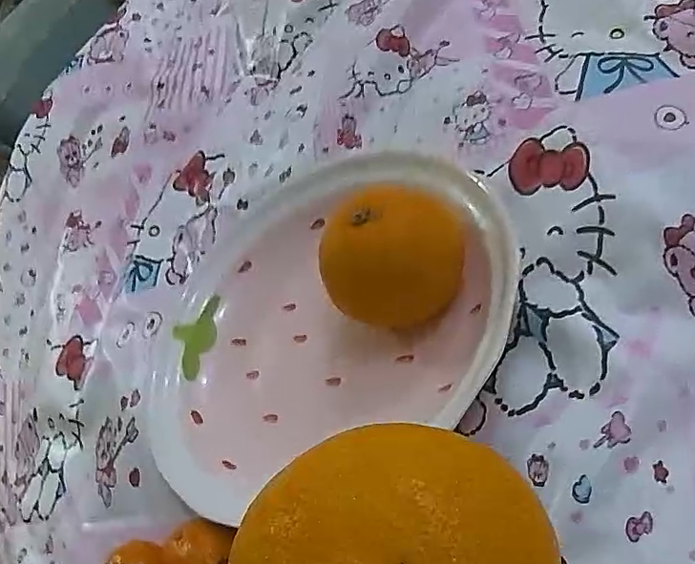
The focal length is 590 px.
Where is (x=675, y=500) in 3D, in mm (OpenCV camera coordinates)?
(102, 63, 153)

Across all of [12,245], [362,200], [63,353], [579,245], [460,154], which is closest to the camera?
[579,245]

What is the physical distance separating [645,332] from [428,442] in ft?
0.424

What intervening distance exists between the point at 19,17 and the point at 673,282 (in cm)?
76.4

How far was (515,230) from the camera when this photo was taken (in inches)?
9.10

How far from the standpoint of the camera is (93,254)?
454 mm

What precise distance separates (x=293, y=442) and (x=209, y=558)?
67 millimetres

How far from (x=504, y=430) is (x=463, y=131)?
0.547ft

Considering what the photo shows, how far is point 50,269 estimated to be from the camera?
1.639ft

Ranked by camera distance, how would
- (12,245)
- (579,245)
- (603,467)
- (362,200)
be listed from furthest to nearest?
(12,245) → (362,200) → (579,245) → (603,467)

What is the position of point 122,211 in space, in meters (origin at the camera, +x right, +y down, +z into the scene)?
(-0.188, -0.067, 0.474)

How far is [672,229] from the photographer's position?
0.198 meters

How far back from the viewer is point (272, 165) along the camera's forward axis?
0.371 meters

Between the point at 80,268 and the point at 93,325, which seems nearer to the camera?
the point at 93,325

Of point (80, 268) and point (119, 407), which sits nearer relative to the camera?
point (119, 407)

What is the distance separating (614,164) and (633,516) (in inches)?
5.61

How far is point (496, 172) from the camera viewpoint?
27.0cm

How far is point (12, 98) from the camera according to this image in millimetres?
545

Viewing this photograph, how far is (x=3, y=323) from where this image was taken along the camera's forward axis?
49.8 centimetres

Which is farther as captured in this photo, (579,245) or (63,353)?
(63,353)

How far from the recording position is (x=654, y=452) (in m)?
0.165

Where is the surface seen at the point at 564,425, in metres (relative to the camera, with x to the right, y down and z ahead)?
(0.073, 0.046, 0.185)

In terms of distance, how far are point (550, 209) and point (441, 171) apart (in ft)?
0.199
